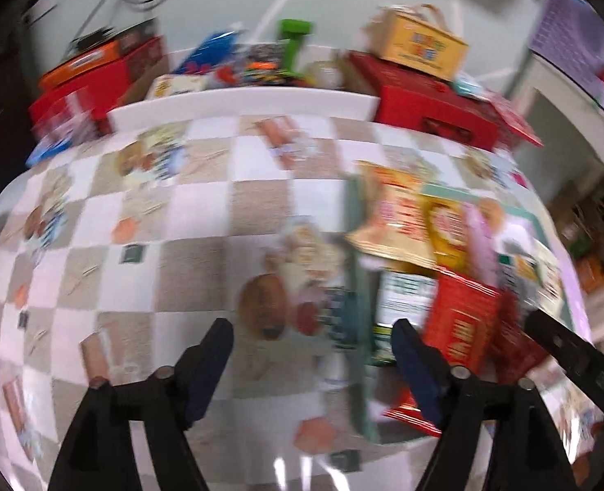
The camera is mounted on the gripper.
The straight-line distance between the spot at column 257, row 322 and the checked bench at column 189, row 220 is 114 mm.
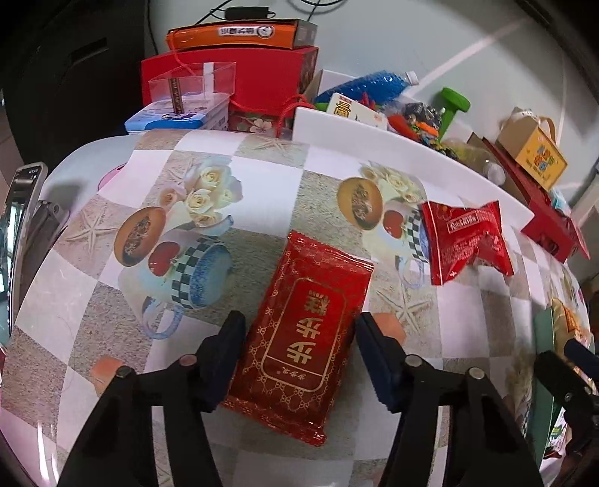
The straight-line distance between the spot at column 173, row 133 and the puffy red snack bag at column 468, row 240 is 283 mm.
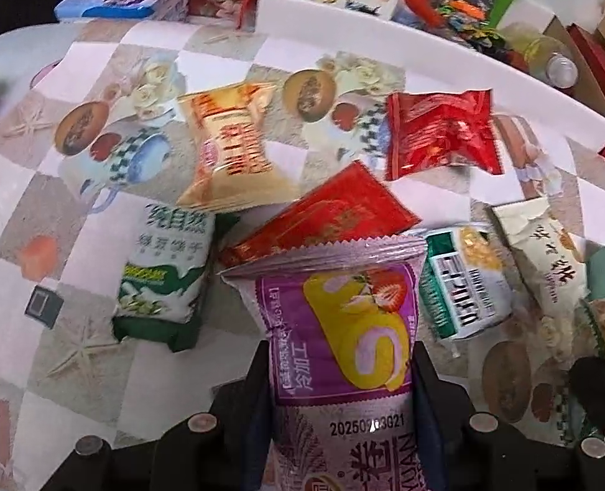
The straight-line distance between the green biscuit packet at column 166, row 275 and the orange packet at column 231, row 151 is 73 mm.
